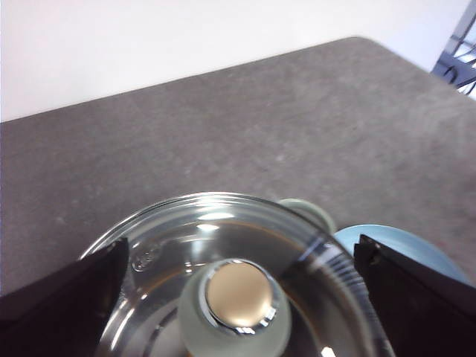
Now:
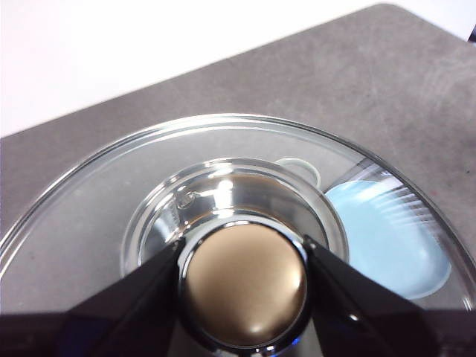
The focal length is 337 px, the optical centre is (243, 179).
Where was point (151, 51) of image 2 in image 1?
[106, 57]
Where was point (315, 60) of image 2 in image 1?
[295, 86]
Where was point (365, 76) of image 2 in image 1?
[349, 107]
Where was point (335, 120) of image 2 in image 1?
[323, 153]
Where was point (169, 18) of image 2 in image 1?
[133, 19]
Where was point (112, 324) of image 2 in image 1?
on the gripper
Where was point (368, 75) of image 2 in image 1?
[352, 106]
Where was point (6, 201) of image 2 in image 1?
out of view
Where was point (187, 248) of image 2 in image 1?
moved
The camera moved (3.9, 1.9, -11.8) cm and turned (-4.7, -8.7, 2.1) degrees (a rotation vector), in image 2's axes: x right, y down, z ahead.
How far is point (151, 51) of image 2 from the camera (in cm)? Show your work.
In image 1: (106, 57)
Lens distortion: small
Corrected for the turn = (106, 57) rotated by (4.7, 8.7, -2.1) degrees = (155, 36)
Shift in y = 36 - 51 = -15 px
Pixels from centre = 36 - 179 = -143 px
Depth = (focal length * move down - pixels from centre * move ahead) / shift = (337 * 1.9 - (-143) * (-11.8)) / (-15) = (640.3 - 1687.4) / (-15) = -1047.1 / (-15) = 69.8 cm
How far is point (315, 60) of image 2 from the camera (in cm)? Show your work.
In image 1: (295, 86)
Lens distortion: small
Corrected for the turn = (295, 86) rotated by (4.7, 8.7, -2.1) degrees = (347, 49)
Shift in x = 347 - 315 = 32 px
Pixels from centre = 347 - 243 = 104 px
Depth = (focal length * move right - pixels from centre * move ahead) / shift = (337 * 3.9 - 104 * (-11.8)) / 32 = (1314.3 - (-1227.2)) / 32 = 2541.5 / 32 = 79.4 cm
